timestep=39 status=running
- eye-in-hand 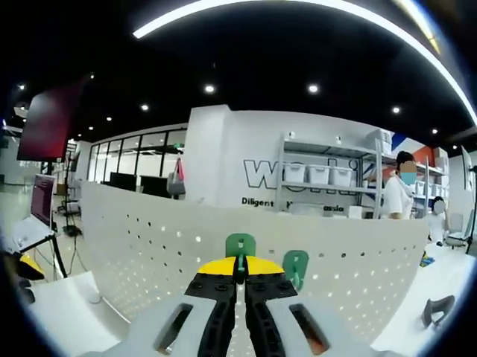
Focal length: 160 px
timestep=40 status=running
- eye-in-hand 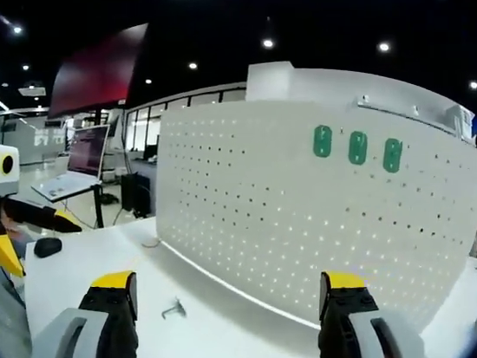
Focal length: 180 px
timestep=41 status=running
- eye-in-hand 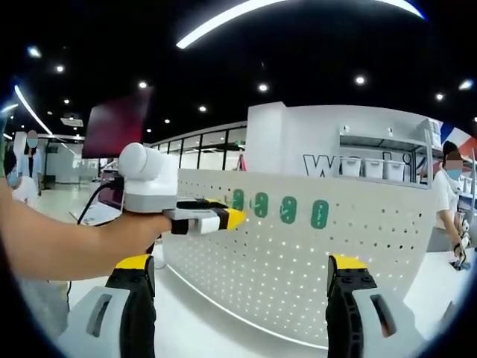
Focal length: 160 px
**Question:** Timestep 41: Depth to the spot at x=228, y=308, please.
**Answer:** 0.32 m

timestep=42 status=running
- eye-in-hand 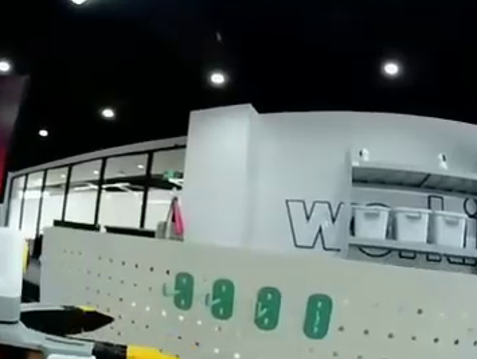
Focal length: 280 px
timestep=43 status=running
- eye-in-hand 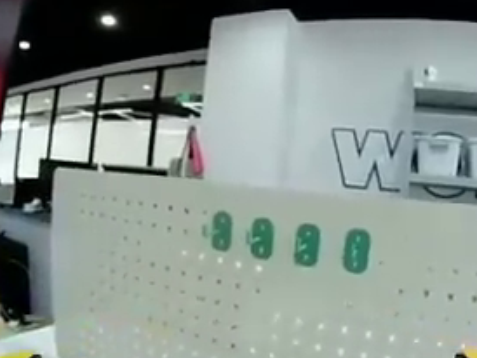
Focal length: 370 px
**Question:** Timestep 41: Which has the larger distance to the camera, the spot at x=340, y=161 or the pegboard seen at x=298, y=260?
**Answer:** the spot at x=340, y=161

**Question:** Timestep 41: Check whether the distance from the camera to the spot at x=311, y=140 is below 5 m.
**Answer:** yes

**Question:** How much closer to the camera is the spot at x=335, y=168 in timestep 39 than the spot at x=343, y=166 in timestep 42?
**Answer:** 0.90 m

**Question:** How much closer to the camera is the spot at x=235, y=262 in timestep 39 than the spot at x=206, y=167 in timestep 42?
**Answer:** 2.81 m

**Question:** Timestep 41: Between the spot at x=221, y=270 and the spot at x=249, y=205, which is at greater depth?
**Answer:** the spot at x=221, y=270

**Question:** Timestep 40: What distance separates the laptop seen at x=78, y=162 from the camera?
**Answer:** 0.62 m

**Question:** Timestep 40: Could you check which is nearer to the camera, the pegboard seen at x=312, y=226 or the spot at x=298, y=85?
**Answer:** the pegboard seen at x=312, y=226

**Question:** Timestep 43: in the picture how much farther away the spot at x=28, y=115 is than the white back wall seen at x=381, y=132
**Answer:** 2.83 m

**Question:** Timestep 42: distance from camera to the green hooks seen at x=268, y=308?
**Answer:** 0.26 m

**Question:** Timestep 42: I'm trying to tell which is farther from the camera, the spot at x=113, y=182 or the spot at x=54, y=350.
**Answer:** the spot at x=113, y=182

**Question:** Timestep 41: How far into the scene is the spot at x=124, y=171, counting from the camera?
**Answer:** 0.13 m

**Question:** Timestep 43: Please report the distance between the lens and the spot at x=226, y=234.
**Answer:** 0.42 m

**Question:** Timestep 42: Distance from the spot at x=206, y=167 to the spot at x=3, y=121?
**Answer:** 2.39 m

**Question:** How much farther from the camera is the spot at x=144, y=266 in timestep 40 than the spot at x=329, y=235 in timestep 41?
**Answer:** 0.15 m

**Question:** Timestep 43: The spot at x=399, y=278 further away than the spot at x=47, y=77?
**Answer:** no

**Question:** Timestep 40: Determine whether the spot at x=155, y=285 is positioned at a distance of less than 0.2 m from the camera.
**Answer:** no

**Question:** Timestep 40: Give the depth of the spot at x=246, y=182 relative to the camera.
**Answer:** 0.31 m

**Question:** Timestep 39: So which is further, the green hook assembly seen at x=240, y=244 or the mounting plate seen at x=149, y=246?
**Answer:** the mounting plate

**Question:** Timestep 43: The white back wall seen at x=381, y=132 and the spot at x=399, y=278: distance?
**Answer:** 2.52 m

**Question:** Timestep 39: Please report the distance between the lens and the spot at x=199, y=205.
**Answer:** 0.16 m

